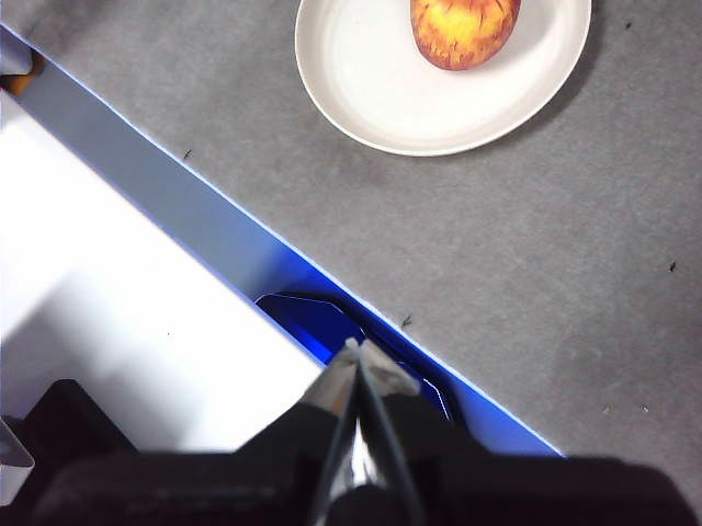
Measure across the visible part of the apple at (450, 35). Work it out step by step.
Real size ≈ 5.9 cm
Edges: (414, 35), (509, 35)
Size in the image = 509 − 414 = 95 px
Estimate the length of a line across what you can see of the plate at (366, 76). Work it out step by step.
Real size ≈ 17.9 cm
Edges: (302, 77), (566, 77)
Size in the image = 566 − 302 = 264 px
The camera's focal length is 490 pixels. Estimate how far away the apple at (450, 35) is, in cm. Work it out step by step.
Distance = focal length × real size ÷ size in the image = 490 × 5.9 ÷ 95 = 30.4 cm
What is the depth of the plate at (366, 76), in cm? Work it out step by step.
Distance = focal length × real size ÷ size in the image = 490 × 17.9 ÷ 264 = 33.2 cm
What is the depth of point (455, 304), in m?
0.322
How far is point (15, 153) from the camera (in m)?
0.433
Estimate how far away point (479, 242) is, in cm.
32.6
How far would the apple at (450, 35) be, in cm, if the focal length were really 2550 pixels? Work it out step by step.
Distance = focal length × real size ÷ size in the image = 2550 × 5.9 ÷ 95 = 158.4 cm
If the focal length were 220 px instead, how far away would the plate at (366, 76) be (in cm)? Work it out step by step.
Distance = focal length × real size ÷ size in the image = 220 × 17.9 ÷ 264 = 14.9 cm
